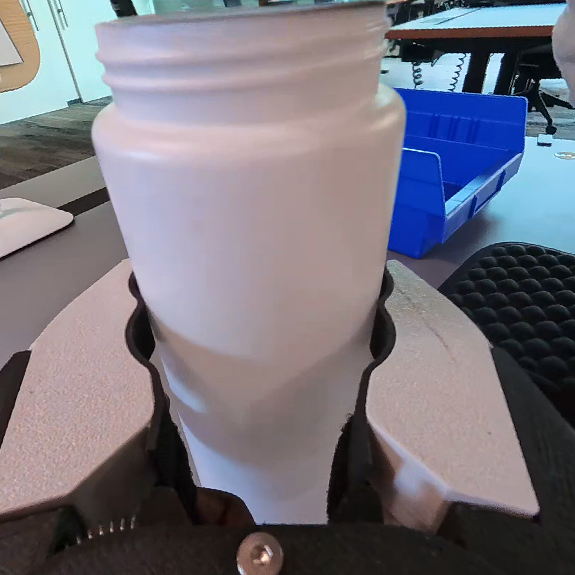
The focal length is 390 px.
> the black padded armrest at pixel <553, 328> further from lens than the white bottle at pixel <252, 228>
Yes.
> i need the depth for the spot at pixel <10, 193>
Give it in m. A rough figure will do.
0.55 m.
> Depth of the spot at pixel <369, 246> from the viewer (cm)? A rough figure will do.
9 cm.
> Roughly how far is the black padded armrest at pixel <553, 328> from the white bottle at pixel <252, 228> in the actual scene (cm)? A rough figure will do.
26 cm.
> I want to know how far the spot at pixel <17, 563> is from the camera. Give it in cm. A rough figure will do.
5 cm.
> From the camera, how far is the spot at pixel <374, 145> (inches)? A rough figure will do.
3 in.
